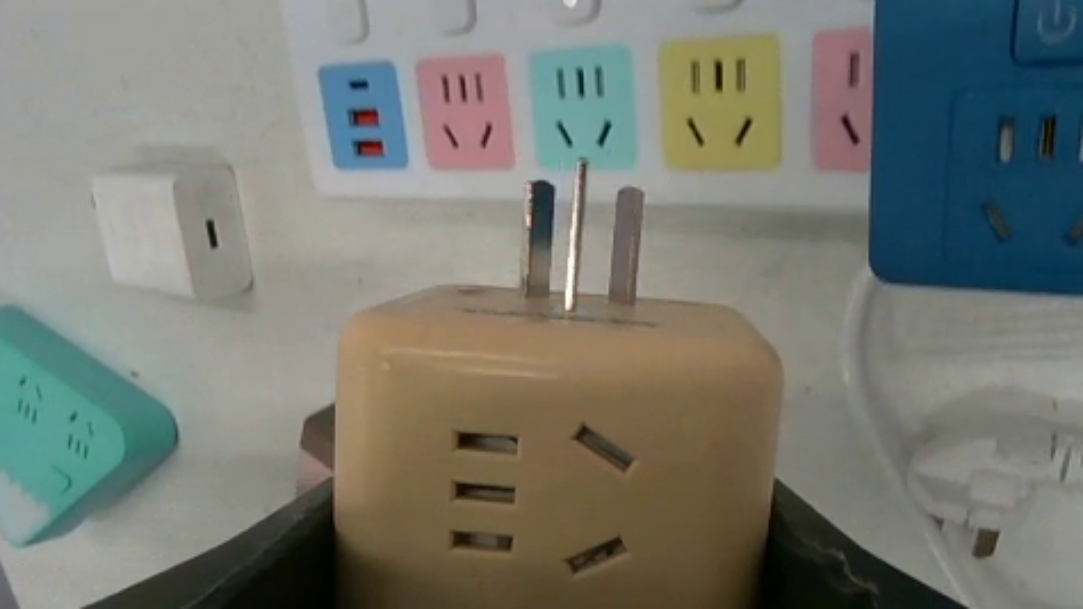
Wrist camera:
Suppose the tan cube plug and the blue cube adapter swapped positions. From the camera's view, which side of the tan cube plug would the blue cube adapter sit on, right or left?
Left.
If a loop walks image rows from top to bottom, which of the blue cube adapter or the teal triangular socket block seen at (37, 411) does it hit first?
The blue cube adapter.
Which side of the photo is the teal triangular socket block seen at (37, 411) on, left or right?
Left.
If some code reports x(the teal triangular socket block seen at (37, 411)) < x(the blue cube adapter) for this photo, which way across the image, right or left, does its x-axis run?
Right.
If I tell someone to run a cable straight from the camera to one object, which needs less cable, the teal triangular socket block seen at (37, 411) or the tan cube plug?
The tan cube plug.
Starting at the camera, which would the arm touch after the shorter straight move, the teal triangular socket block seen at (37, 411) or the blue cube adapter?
The blue cube adapter.
